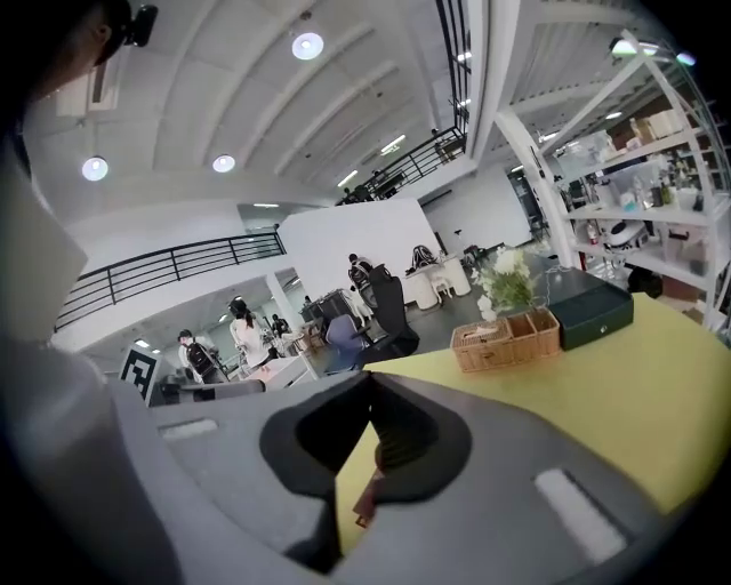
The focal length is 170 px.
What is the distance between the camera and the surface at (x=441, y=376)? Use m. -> 0.51
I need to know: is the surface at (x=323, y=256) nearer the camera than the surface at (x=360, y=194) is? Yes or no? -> yes
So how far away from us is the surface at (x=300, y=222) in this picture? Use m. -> 4.15
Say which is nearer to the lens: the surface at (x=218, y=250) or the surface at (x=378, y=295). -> surface at (x=378, y=295)
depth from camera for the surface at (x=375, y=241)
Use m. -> 3.51
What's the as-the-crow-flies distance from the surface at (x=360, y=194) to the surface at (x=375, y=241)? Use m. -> 2.65
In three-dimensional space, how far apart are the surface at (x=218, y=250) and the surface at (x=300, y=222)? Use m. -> 2.25
